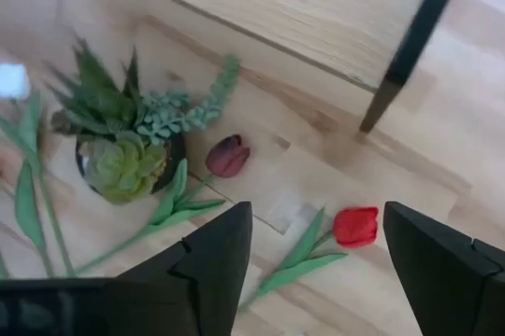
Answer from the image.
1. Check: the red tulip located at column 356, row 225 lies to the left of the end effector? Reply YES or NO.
NO.
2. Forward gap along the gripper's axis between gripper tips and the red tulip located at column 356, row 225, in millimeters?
About 167 millimeters.
